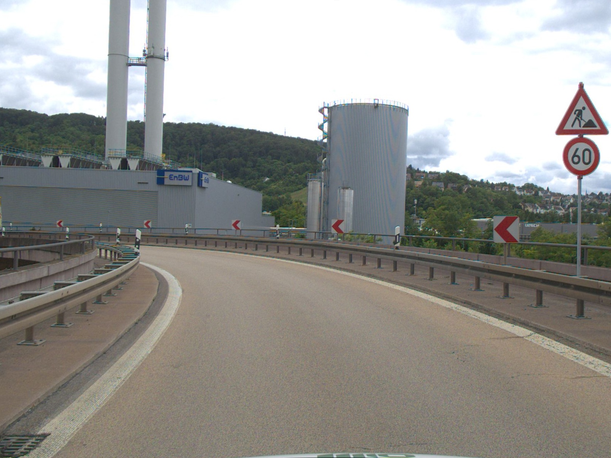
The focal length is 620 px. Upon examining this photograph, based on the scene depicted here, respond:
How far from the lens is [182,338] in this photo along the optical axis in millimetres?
8692

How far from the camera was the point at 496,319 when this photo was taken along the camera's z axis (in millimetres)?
9749

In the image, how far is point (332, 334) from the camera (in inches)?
346

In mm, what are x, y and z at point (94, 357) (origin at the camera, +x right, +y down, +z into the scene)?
(-2448, 1417, 7278)

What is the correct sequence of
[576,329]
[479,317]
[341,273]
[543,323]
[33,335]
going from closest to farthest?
1. [33,335]
2. [576,329]
3. [543,323]
4. [479,317]
5. [341,273]

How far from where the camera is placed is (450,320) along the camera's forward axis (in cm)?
988

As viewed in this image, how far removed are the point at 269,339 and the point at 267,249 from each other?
24.9 m

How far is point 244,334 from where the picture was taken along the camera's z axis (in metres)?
8.95

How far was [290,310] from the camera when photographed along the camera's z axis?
1143 centimetres

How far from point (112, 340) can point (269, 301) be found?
15.5 feet

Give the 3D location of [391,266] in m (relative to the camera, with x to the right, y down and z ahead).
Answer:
(2.87, 1.20, 20.49)

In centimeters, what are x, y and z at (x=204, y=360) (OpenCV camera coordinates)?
(-116, 146, 721)

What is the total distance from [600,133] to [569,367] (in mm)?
4482

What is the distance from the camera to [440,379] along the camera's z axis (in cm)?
618

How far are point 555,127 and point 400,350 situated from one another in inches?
179

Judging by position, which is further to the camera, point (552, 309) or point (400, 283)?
point (400, 283)

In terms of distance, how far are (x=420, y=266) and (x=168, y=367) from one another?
13299 millimetres

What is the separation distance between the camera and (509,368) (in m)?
6.47

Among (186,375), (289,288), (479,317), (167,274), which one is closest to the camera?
(186,375)

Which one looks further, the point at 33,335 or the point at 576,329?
the point at 576,329

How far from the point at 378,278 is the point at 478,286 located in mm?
4233

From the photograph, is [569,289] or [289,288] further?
[289,288]

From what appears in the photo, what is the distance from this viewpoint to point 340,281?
54.8 ft
